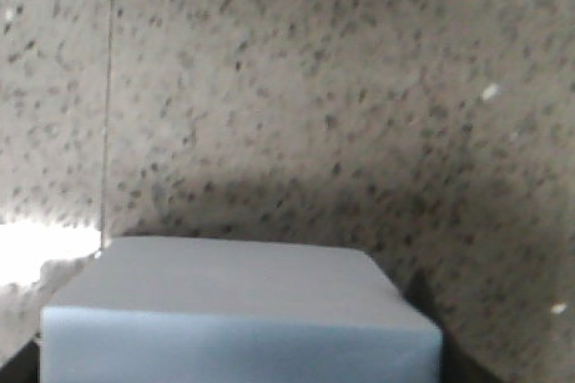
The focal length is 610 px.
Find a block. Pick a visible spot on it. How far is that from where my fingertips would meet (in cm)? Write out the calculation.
Where the fingertips would meet: pixel (235, 363), depth ≈ 11.7 cm
Block: pixel (236, 334), depth ≈ 8.7 cm
Forward = object depth − fingertip depth = 8.7 − 11.7 = -3.0 cm
Right of the fingertips ≈ -0.1 cm
Down from the fingertips ≈ -1.2 cm
Total distance = √(forward² + right² + down²) = √((-3.0)² + (-0.1)² + (-1.2)²) = 3.2 cm
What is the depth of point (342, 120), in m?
0.145
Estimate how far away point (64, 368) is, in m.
0.088
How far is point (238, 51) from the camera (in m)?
0.143
